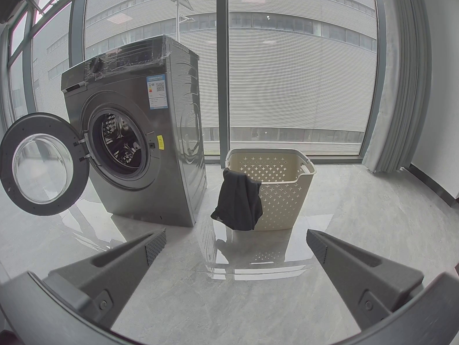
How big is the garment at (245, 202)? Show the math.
Real size ≈ 18.7 cm
Edge pixels: (219, 195), (262, 208)
Apparent size = √((262 − 219)² + (208 − 195)²) = 45 px
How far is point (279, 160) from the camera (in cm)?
79.5
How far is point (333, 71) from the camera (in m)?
1.043
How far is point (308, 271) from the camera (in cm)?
49.2
